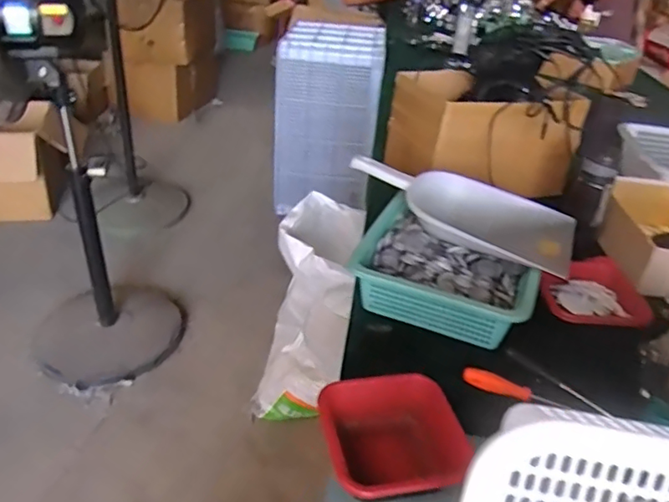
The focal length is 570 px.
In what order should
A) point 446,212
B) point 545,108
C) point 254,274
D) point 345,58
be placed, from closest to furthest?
point 446,212 < point 545,108 < point 345,58 < point 254,274

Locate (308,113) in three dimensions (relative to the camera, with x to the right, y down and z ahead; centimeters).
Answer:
(-10.2, -53.4, 220.7)

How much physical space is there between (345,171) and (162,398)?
119.7 cm

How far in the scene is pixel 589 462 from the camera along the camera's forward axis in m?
0.441

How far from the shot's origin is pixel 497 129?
1154mm

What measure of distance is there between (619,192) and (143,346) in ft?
4.341

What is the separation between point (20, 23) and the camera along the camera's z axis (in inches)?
49.34

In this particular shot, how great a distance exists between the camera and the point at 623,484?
44.2 cm

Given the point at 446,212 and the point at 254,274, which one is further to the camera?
the point at 254,274

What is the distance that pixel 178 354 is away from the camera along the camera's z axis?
169.6cm

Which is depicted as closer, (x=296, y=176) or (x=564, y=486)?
(x=564, y=486)

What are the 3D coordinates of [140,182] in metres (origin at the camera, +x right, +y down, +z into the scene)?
(-0.864, -0.303, 2.526)

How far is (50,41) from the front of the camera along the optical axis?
1.243 metres

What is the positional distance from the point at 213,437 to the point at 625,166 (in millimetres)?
1245

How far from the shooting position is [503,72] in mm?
1130

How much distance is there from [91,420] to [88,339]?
0.248 metres

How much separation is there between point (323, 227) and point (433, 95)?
0.416m

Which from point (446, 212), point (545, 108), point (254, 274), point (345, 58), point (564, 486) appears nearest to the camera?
point (564, 486)

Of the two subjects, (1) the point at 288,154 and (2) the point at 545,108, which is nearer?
(2) the point at 545,108

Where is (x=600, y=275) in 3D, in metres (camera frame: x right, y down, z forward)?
(0.442, 0.041, 0.943)

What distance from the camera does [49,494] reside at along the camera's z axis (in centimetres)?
128.3

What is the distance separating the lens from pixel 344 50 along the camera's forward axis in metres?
2.147

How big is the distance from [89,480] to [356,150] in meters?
1.495
